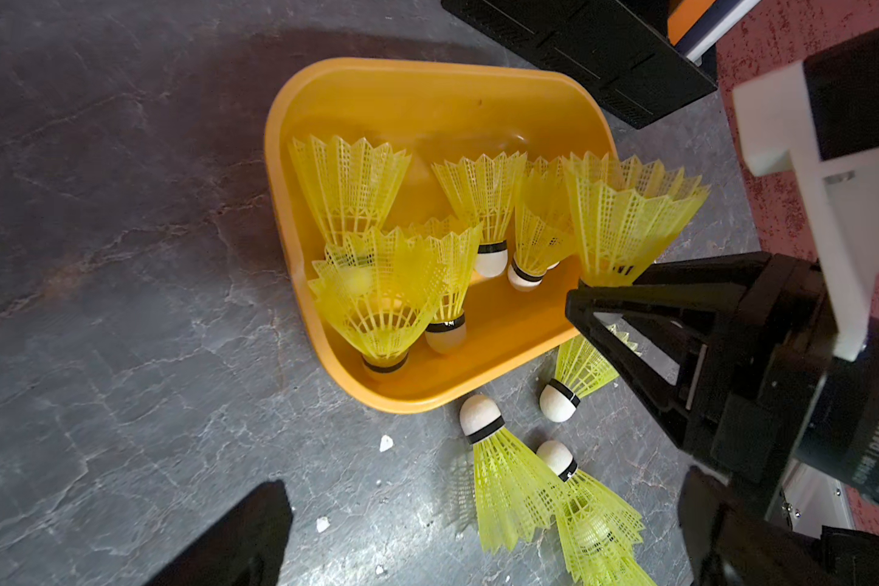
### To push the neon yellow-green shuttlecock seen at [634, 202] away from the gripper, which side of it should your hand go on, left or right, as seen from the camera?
left

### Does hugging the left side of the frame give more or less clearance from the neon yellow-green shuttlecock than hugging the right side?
more

